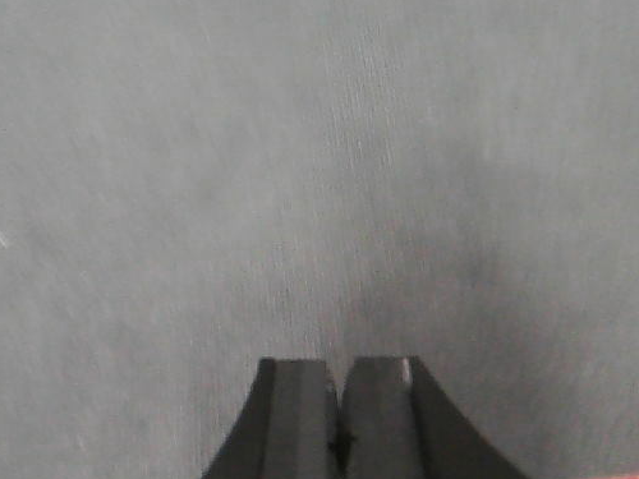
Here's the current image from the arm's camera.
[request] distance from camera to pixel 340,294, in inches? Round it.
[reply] 11 in
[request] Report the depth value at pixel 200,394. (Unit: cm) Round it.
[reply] 27 cm
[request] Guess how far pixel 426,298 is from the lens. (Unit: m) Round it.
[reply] 0.28 m
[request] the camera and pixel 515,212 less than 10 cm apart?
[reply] no
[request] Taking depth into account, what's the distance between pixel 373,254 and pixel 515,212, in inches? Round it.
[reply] 3 in
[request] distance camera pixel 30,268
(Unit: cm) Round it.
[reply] 30 cm
